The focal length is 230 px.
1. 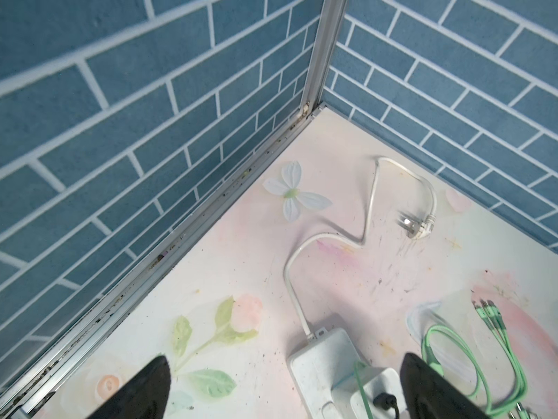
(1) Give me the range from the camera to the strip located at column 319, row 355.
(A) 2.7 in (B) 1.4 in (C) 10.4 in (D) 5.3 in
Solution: C
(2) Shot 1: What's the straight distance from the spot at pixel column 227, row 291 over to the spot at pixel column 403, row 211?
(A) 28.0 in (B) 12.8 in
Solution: B
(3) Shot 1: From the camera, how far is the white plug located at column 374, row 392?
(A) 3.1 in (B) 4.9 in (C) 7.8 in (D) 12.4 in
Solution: C
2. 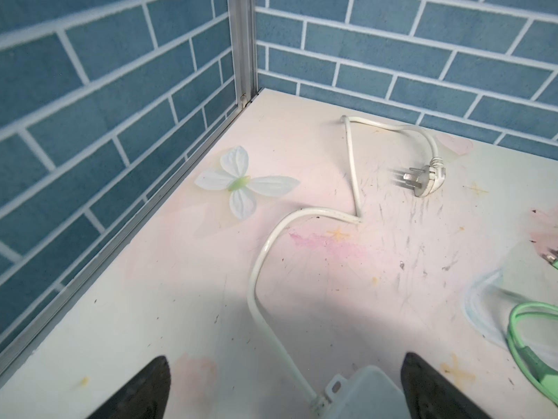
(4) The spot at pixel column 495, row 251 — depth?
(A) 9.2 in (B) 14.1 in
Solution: A
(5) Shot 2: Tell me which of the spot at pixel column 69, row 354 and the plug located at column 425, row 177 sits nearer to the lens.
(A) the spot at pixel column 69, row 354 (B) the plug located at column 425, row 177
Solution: A
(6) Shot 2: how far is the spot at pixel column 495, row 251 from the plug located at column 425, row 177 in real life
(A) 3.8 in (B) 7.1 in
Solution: A
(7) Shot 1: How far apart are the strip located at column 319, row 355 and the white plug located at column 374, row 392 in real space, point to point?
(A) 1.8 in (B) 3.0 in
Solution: B
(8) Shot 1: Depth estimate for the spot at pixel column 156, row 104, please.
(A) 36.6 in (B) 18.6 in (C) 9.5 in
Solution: C
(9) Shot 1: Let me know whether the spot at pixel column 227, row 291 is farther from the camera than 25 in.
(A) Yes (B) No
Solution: B
